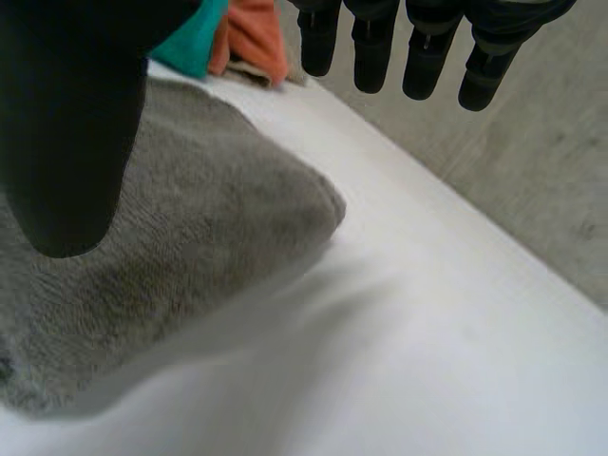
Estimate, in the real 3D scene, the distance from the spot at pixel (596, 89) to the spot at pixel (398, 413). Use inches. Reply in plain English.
A string stretched from the spot at pixel (596, 89) to the spot at pixel (398, 413) would measure 21.0 inches.
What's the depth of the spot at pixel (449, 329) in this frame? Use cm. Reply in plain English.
From where the picture was taken, the spot at pixel (449, 329) is about 28.8 centimeters away.
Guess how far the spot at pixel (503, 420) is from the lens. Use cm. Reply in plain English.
The depth of the spot at pixel (503, 420) is 23.7 centimeters.
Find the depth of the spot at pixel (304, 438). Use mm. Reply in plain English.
Along the camera's viewing axis, the spot at pixel (304, 438) is 168 millimeters out.
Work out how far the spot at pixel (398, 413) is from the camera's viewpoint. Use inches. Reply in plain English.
The range from the camera to the spot at pixel (398, 413) is 8.0 inches.
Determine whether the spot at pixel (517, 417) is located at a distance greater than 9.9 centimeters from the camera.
Yes.
